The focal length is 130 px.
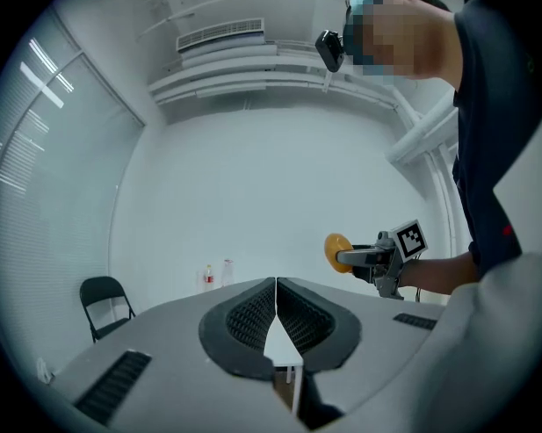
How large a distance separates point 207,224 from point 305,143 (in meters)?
1.211

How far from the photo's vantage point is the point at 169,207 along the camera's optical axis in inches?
43.92

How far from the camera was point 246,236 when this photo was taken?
103.1 cm

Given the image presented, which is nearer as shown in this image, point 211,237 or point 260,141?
point 211,237

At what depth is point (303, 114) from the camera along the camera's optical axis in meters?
1.323

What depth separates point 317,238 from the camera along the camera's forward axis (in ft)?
3.325

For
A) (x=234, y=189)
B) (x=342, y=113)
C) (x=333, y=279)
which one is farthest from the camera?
(x=342, y=113)

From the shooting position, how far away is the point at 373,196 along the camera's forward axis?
1.082m

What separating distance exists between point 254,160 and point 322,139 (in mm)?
770

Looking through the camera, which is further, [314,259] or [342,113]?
[342,113]

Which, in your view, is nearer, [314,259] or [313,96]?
[314,259]

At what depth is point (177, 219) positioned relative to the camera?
1086 millimetres

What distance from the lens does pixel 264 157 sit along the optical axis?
3.911ft

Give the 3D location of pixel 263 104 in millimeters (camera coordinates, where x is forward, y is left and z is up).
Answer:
(1385, 110, 1441)

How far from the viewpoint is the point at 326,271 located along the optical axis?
955mm

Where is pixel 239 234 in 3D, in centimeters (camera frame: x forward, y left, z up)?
(103.7, 25.2, -14.1)

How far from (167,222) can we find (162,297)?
70.4cm

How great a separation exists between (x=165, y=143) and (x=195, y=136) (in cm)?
46.5

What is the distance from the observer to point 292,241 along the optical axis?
3.328 feet

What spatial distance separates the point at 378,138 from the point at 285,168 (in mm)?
1344

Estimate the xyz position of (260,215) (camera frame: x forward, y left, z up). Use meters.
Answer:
(1.067, 0.085, 0.007)

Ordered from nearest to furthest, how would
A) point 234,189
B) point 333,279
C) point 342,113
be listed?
point 333,279 → point 234,189 → point 342,113

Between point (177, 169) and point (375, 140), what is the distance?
92.13 inches
